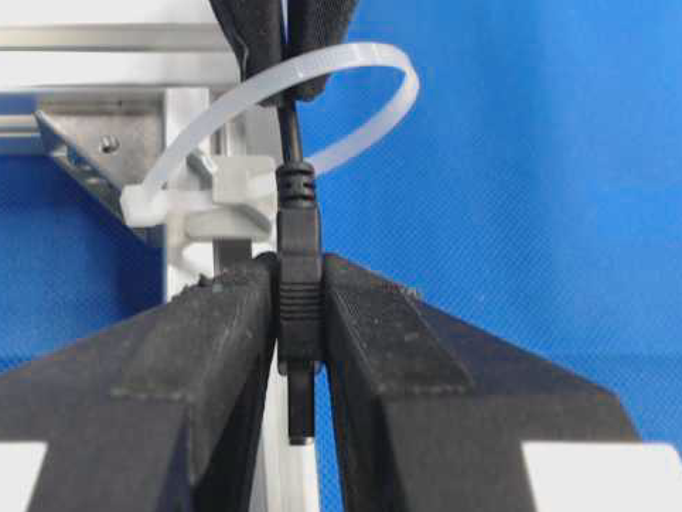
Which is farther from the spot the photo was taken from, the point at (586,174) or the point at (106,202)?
point at (586,174)

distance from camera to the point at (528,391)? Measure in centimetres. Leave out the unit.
7.9

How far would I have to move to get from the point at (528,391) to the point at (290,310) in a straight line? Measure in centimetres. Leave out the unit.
7.2

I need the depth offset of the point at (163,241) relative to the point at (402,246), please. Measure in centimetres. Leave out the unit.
-3.5

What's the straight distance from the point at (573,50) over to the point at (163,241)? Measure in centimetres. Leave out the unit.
14.2

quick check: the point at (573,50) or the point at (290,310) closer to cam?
point at (290,310)

